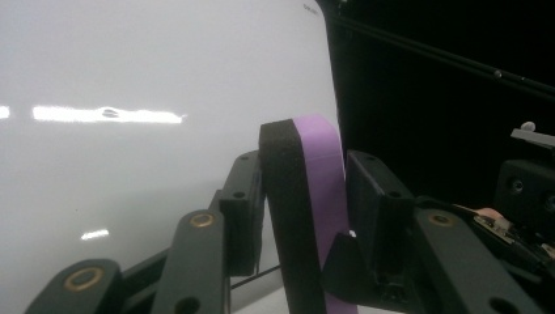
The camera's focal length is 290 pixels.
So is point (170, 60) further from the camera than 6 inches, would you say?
Yep.

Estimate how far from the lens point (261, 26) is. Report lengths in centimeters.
27.8 centimeters from the camera.

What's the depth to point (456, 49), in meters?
Close to 0.477 meters.

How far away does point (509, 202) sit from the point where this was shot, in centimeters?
It's roughly 16.5 centimeters from the lens.

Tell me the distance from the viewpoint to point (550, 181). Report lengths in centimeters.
It's roughly 14.4 centimeters from the lens.

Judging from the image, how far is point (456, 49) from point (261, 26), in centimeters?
roughly 38.0 centimeters

